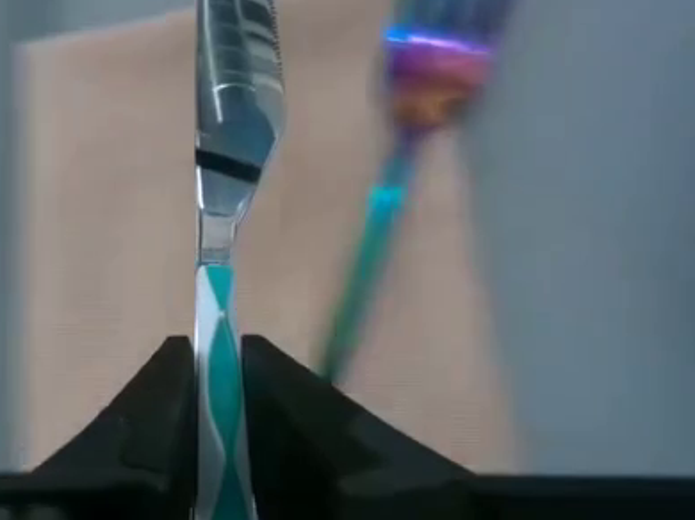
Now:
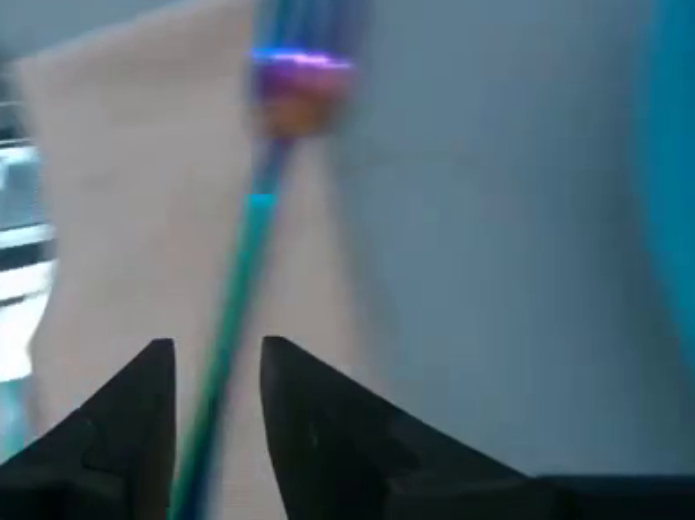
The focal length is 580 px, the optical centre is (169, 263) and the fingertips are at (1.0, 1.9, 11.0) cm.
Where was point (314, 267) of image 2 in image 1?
[438, 266]
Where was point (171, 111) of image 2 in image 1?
[296, 92]
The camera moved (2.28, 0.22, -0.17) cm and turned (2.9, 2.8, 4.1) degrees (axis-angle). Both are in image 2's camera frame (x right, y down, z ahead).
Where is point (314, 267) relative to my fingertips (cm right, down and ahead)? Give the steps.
In image 1: (438, 266)
Lens distortion: small
Corrected for the turn = (438, 266) rotated by (-2.9, -2.8, -4.1) degrees = (405, 277)
Parallax in x = 405 - 314 = 91 px
Pixels from centre = 405 - 169 = 236 px
Depth = (focal length * move right - pixels from centre * move ahead) / parallax = (580 * 2.28 - 236 * (-0.17)) / 91 = (1322.4 - (-40.12)) / 91 = 1362.52 / 91 = 15.0 cm
Right of the camera = (x - centre x) * depth / focal length = (314 - 169) * 15.0 / 580 = 3.8 cm
Down from the camera = (y - centre y) * depth / focal length = (267 - 263) * 15.0 / 580 = 0.1 cm
Offset = (right, down, depth) - fingertips = (3.8, 0.1, 15.0) - (1.0, 1.9, 11.0) = (2.8, -1.8, 4.0) cm
Would the fingertips close on that exact spot? no
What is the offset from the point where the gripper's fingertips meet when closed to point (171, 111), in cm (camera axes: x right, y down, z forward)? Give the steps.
In image 1: (296, 92)
Lens distortion: small
Corrected for the turn = (296, 92) rotated by (-2.9, -2.8, -4.1) degrees = (254, 117)
Parallax in x = 254 - 171 = 83 px
Pixels from centre = 254 - 169 = 85 px
Depth = (focal length * move right - pixels from centre * move ahead) / parallax = (580 * 2.28 - 85 * (-0.17)) / 83 = (1322.4 - (-14.45)) / 83 = 1336.85 / 83 = 16.1 cm
Right of the camera = (x - centre x) * depth / focal length = (171 - 169) * 16.1 / 580 = 0.1 cm
Down from the camera = (y - centre y) * depth / focal length = (111 - 263) * 16.1 / 580 = -4.2 cm
Offset = (right, down, depth) - fingertips = (0.1, -4.2, 16.1) - (1.0, 1.9, 11.0) = (-0.9, -6.1, 5.1) cm
Would the fingertips close on that exact spot? no
